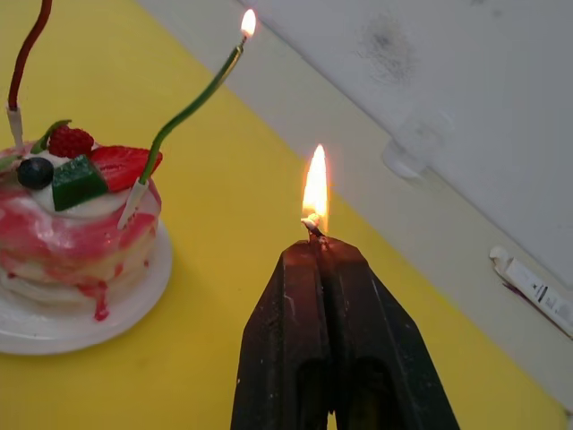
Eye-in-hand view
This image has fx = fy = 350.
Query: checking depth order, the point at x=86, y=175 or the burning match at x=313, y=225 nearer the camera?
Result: burning match at x=313, y=225
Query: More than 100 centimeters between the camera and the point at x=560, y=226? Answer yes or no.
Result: no
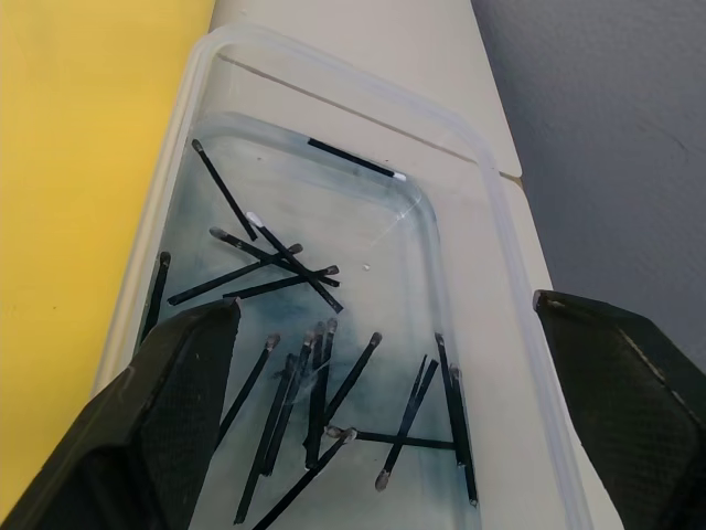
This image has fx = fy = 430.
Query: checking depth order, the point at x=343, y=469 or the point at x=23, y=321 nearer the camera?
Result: point at x=23, y=321
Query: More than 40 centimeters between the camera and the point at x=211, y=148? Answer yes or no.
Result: no
